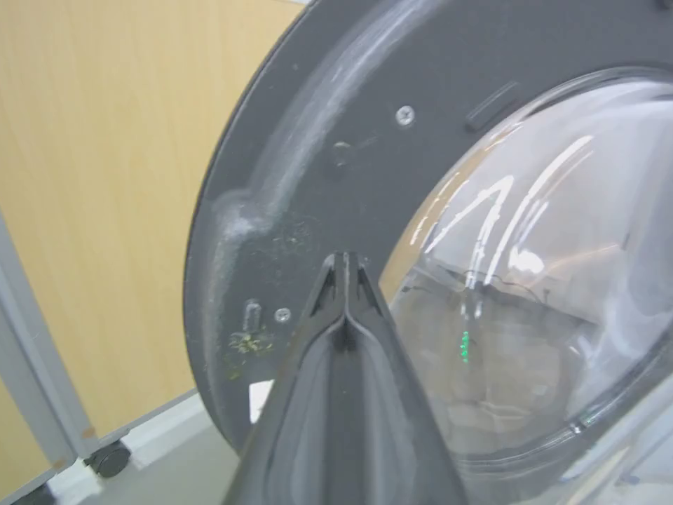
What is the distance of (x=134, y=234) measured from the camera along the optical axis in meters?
0.569

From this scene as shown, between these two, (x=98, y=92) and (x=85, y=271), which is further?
(x=85, y=271)

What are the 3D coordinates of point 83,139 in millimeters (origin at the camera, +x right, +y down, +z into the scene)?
(-360, -160, 485)

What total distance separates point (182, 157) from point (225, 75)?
0.495ft

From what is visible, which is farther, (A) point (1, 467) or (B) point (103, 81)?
(A) point (1, 467)

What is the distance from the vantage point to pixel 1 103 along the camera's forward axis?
16.53 inches

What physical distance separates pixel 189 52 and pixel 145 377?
57.5 centimetres

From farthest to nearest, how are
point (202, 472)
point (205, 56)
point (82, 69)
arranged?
point (202, 472) → point (205, 56) → point (82, 69)

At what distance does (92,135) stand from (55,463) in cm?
57.7

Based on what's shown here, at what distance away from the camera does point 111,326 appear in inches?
23.45

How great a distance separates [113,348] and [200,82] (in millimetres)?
477

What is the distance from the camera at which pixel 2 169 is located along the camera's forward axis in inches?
17.53

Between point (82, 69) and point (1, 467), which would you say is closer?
point (82, 69)

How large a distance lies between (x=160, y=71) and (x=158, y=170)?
0.149 metres

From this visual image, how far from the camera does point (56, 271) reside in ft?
1.730

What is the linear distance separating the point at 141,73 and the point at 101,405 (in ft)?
1.871

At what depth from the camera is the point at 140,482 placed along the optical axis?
0.633 meters

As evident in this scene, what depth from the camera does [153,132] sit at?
0.532m

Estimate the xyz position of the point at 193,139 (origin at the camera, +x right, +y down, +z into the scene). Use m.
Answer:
(-0.235, -0.186, 0.564)

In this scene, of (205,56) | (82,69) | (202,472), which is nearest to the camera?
(82,69)

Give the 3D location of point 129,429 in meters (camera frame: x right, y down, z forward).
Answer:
(-0.401, 0.343, 0.671)

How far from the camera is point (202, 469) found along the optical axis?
0.655m

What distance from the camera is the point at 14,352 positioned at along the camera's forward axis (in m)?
0.527
